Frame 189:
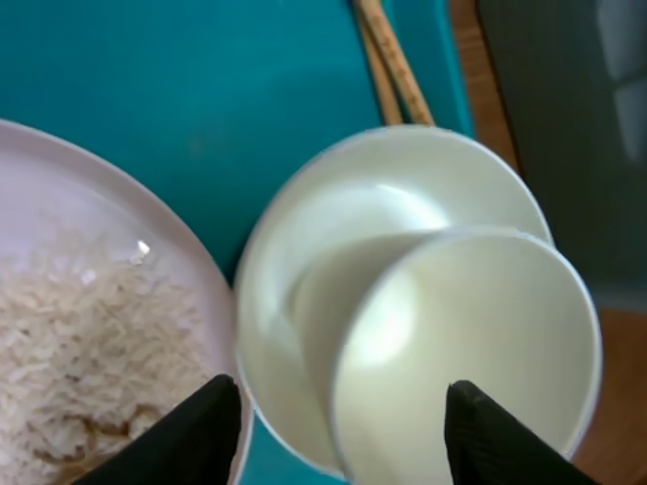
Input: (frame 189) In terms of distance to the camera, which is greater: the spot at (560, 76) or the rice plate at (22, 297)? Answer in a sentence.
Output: The spot at (560, 76) is further.
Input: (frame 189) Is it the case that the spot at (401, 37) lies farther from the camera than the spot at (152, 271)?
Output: yes
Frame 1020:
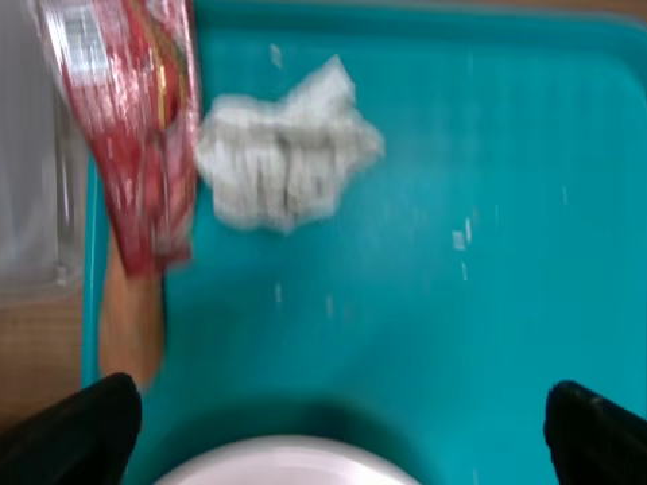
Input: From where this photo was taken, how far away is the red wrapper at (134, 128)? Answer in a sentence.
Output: The camera is 19.7 centimetres from the red wrapper at (134, 128).
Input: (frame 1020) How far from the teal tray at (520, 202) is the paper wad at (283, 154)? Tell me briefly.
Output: roughly 13.1 centimetres
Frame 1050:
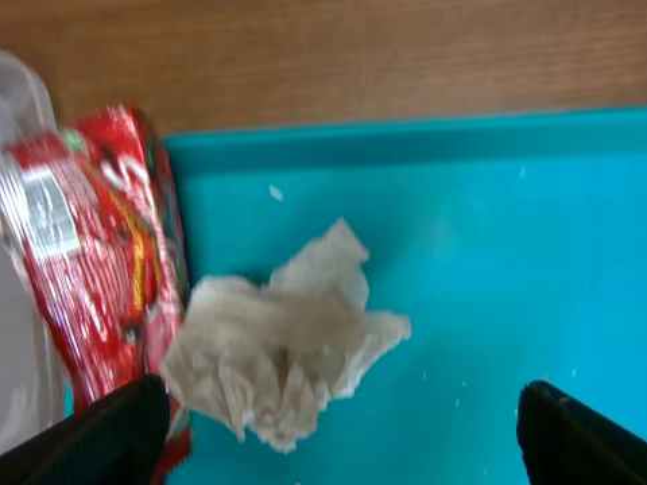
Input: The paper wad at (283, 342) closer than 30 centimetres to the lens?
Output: yes
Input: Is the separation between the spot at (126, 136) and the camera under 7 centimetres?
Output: no
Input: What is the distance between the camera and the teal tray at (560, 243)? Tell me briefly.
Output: 17.2 centimetres or so.
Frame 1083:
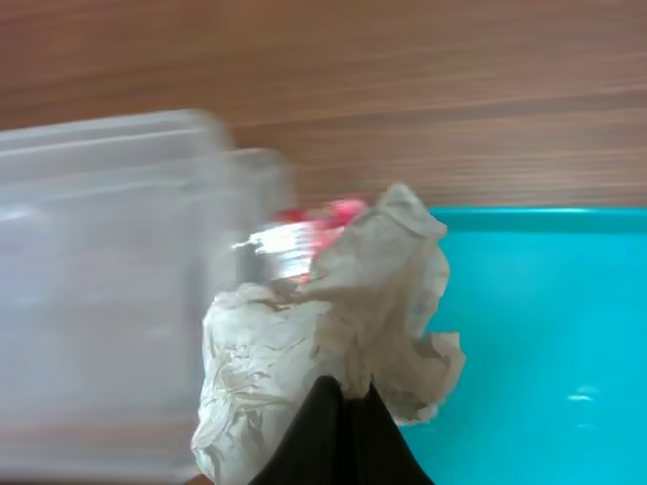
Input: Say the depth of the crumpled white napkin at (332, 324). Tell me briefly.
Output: Close to 11.8 centimetres.
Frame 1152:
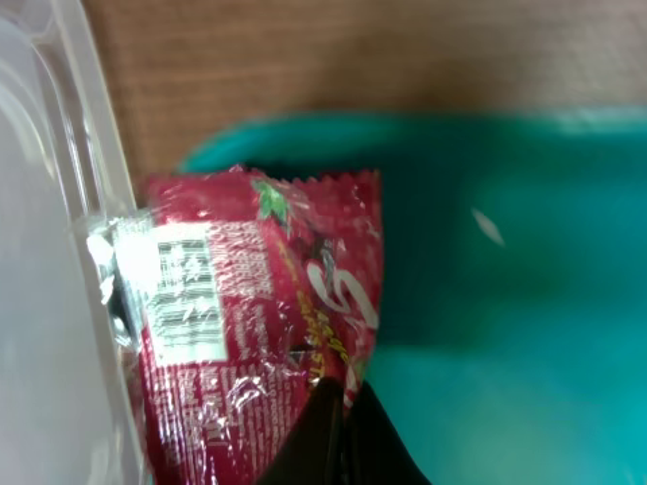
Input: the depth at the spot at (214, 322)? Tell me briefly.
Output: Somewhere near 9.3 centimetres.
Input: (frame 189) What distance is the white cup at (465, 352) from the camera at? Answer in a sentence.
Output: It's 15.8 centimetres away.
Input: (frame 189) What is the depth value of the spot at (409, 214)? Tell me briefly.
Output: Around 17.6 centimetres.
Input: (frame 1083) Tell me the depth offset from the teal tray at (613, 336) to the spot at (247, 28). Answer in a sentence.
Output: The spot at (247, 28) is farther by 9.1 centimetres.
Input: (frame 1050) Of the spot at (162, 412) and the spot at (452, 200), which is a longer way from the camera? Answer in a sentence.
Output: The spot at (452, 200) is more distant.
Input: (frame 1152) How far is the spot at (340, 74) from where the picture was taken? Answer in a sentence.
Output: That's 10.3 centimetres.
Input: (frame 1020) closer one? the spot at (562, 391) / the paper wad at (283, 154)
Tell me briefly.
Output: The spot at (562, 391), by the look of it.
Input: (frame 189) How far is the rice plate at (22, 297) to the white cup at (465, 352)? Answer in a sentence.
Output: I'd say 15.3 centimetres.
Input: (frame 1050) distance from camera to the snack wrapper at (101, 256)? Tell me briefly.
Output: 16.4 centimetres from the camera.
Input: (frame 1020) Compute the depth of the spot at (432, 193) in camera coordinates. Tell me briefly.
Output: 22.5 centimetres.
